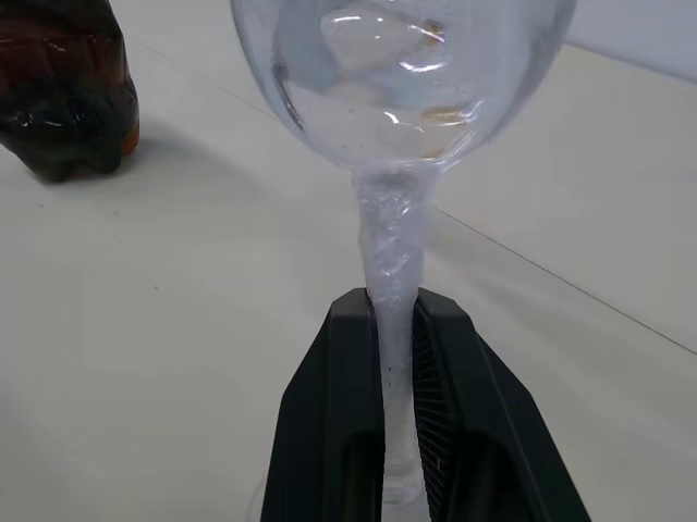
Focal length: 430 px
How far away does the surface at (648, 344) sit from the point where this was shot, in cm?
About 18.4 cm.
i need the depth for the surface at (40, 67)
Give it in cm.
Maybe 19.0 cm.
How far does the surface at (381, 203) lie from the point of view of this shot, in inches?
Approximately 3.5 in.
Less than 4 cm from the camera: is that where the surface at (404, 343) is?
no
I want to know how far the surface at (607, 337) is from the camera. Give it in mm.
That's 185 mm.
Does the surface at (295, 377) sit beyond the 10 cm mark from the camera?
no
